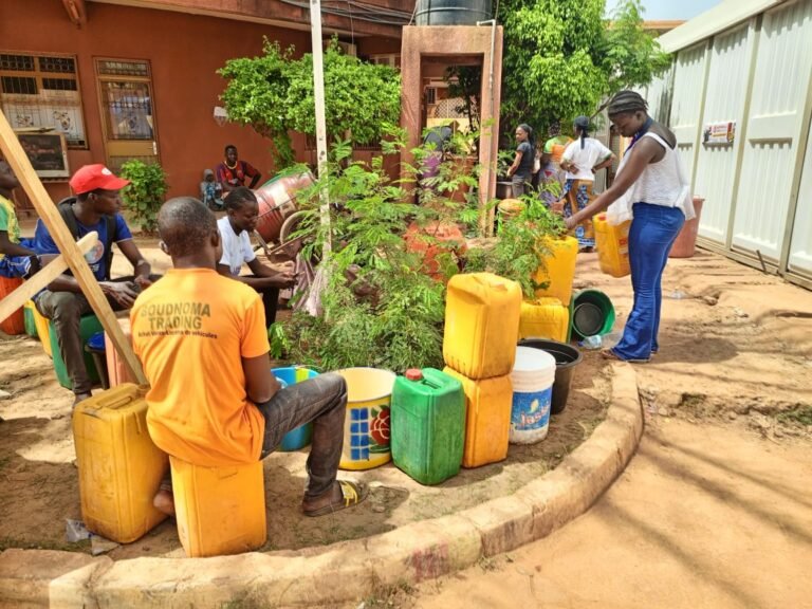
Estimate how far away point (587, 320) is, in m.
4.72
